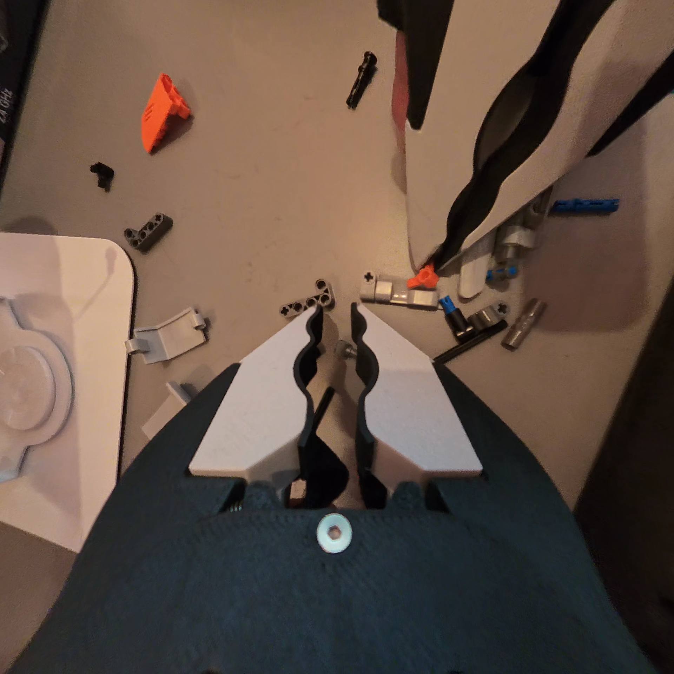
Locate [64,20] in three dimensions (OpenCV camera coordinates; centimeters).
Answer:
(-19.6, -22.7, 20.3)

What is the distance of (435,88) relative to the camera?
0.260ft

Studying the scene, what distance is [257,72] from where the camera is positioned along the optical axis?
0.17 m

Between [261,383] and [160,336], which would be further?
[160,336]

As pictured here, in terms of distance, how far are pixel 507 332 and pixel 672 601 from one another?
11.6 cm

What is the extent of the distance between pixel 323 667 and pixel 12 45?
14.72 inches

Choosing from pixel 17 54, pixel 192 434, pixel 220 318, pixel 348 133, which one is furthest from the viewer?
pixel 17 54

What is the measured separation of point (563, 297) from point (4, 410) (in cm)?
36.8

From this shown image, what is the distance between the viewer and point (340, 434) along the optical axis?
0.16 m

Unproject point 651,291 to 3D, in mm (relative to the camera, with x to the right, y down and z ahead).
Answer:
(138, -20, 124)

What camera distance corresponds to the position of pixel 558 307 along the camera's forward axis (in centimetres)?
13.3

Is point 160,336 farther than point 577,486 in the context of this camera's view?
Yes

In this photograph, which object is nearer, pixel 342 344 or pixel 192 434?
pixel 192 434

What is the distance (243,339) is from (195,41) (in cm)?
19.0

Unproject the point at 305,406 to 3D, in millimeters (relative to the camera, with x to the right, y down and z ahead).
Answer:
(-9, 19, 78)

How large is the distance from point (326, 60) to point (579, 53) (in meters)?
0.14

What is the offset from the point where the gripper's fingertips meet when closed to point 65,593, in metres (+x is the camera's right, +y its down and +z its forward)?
(-0.044, 0.057, -0.106)

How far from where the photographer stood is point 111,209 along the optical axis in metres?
0.20

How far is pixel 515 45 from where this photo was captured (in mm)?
72

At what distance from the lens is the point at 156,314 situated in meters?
0.19

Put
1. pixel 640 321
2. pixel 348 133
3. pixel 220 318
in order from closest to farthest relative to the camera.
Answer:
pixel 640 321
pixel 348 133
pixel 220 318

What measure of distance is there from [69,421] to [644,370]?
1.116 feet

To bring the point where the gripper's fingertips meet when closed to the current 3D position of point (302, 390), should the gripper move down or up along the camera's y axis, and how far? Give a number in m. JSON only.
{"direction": "down", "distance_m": 0.032}

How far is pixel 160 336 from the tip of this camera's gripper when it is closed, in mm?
122

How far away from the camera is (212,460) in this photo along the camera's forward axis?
0.213 ft

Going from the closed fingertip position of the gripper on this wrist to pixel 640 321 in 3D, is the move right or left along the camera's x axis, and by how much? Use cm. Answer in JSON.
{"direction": "right", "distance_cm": 13.5}

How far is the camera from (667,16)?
0.07m
